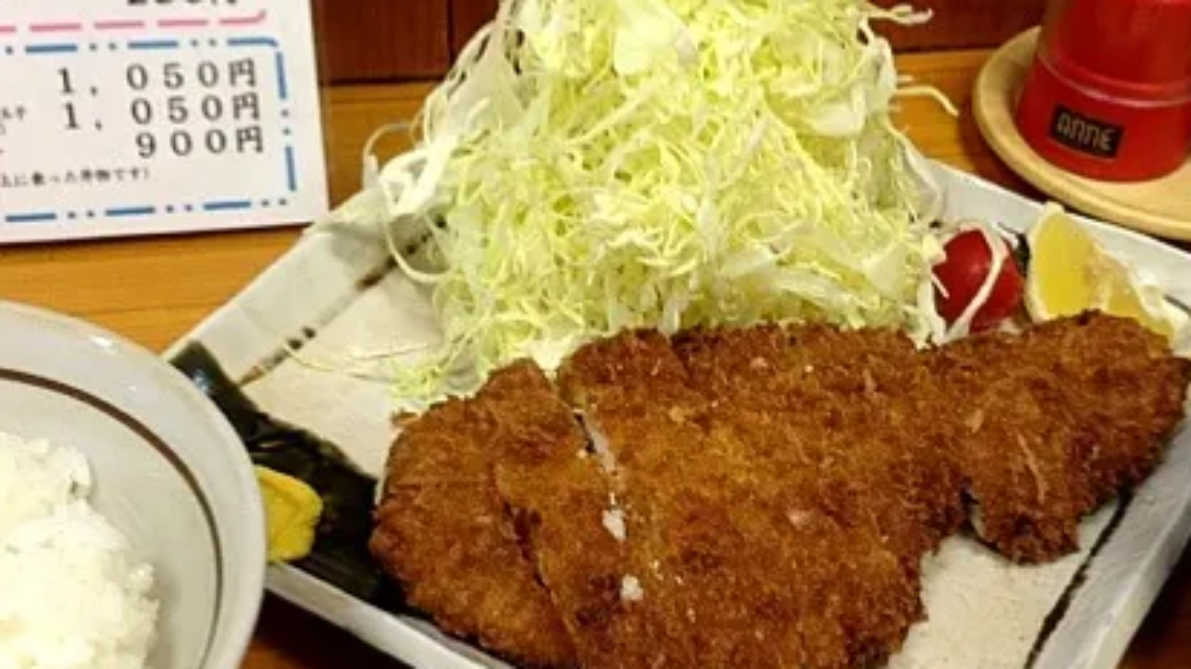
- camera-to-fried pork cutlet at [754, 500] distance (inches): 22
